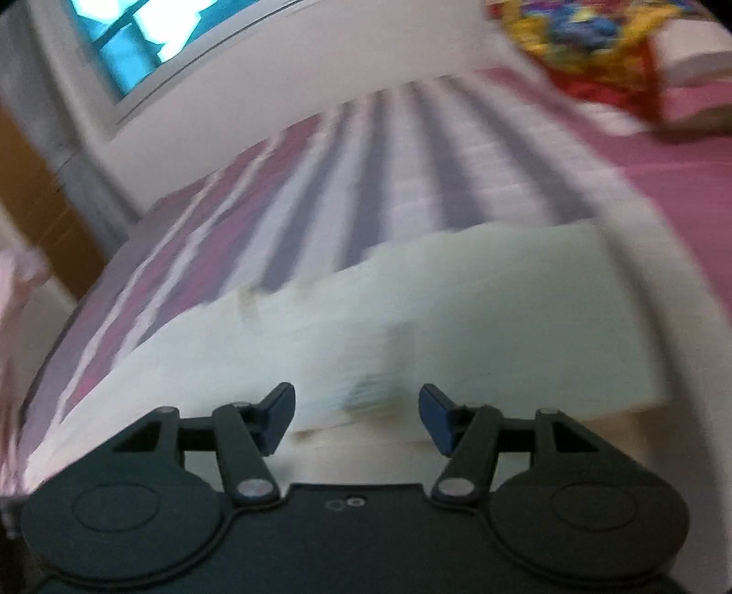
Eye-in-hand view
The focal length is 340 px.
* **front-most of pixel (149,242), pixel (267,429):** Pixel (267,429)
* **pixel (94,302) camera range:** 0.655 m
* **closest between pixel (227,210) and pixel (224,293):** Pixel (224,293)
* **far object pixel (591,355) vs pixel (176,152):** Pixel (176,152)
